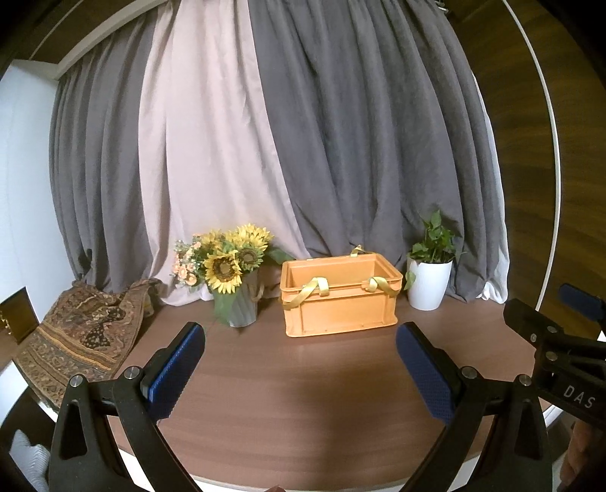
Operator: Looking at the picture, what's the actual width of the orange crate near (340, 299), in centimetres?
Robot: I'd say 28.5 centimetres.
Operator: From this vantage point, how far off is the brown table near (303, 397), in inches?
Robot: Depth: 15.0 inches.
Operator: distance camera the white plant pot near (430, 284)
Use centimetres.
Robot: Estimated at 56.0 centimetres.
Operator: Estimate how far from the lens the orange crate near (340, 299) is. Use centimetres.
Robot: The depth is 52.8 centimetres.
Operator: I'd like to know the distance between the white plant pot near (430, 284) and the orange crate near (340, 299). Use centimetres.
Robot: About 26.3 centimetres, straight-line.
